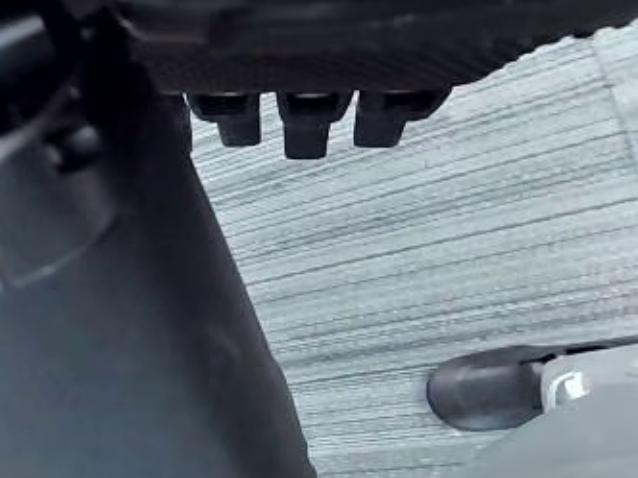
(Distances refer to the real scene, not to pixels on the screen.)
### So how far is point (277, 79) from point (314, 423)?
59.4 cm.

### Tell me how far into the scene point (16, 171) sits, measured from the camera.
4.4 cm.

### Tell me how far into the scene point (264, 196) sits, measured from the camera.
68.8 cm.

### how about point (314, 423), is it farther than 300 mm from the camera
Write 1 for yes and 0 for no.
1

